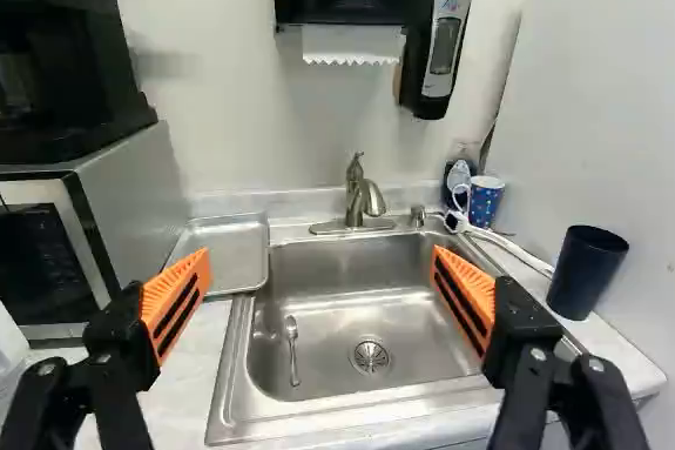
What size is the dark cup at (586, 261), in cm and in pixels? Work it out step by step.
Physical size: about 17.8 cm
Edge pixels: (561, 313), (603, 229)
Size in pixels = sqrt((603 - 561)^2 + (313 - 229)^2) = 94 px
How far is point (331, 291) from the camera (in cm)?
82.8
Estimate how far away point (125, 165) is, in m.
0.501
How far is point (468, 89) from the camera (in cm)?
81.3
